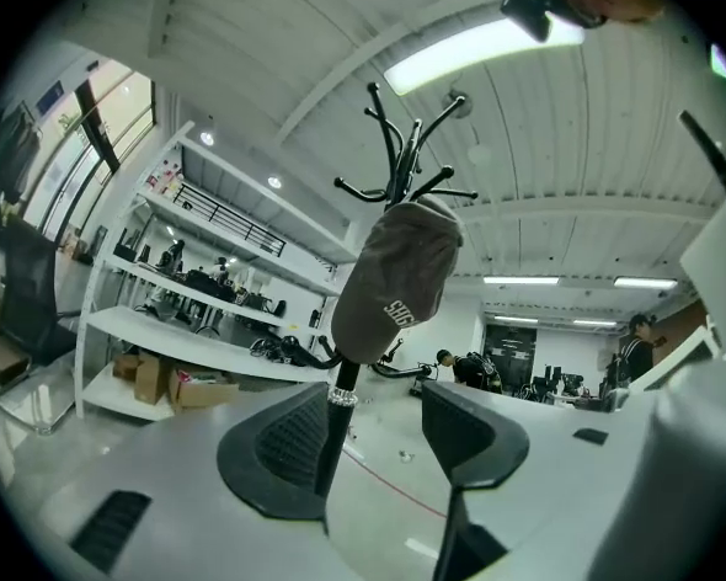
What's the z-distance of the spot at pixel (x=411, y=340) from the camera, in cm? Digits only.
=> 467
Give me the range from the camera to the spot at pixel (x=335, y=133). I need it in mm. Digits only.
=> 1523
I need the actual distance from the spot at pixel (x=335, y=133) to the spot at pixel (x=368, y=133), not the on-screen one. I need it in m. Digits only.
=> 0.34
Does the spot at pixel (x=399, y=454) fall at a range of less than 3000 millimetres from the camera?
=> yes
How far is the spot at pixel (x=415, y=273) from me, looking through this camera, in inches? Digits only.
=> 8
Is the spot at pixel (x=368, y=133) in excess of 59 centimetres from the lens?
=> yes
